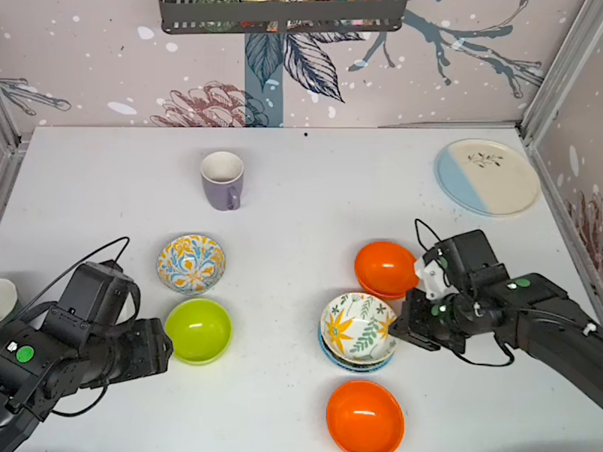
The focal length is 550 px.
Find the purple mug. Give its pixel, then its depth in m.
(222, 172), 1.101 m
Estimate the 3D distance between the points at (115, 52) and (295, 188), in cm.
46.7
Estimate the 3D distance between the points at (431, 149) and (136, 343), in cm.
82.6
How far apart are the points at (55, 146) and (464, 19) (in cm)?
91.6
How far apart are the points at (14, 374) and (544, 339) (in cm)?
52.2
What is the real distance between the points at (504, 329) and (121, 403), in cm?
56.9
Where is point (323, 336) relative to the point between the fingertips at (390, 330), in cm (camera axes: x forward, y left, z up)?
-1.1, 10.6, -0.5
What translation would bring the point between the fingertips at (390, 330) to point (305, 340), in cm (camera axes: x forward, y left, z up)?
7.5, 12.3, -3.8
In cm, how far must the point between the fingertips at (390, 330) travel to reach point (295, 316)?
17.1
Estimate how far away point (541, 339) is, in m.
0.569
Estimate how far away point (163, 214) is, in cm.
109.1
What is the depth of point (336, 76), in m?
1.210
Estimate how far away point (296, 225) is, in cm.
108.6
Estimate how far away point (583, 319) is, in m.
0.560
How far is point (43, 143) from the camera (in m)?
1.235
